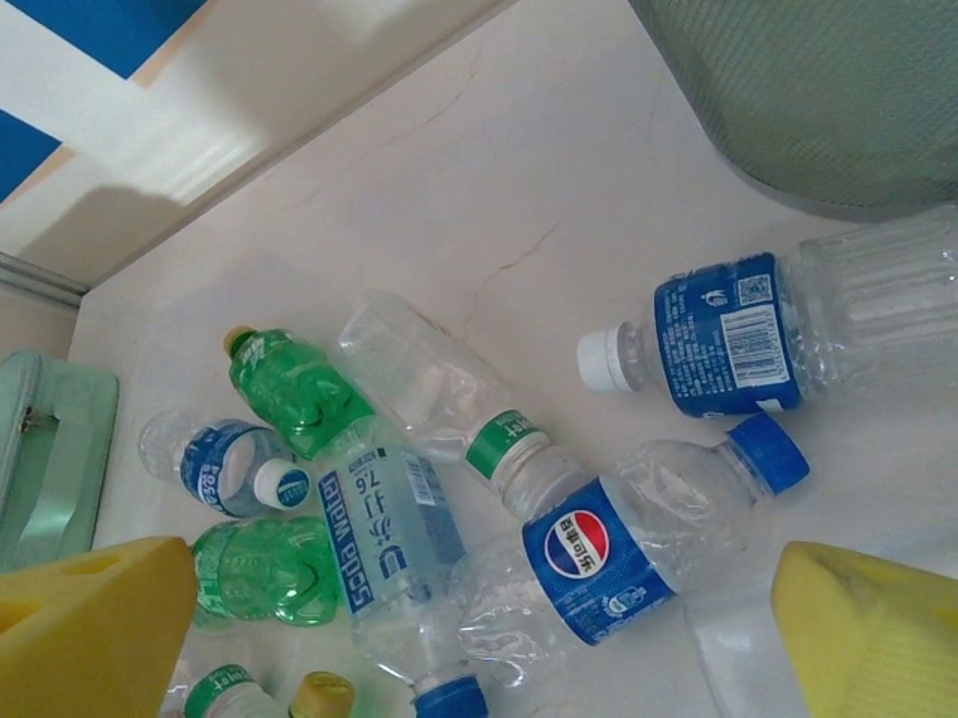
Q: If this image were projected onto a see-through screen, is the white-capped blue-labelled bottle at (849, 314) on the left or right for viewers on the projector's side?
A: right
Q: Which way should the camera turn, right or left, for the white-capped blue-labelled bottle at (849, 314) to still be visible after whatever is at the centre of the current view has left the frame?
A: right
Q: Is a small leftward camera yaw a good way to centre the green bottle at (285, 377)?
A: yes
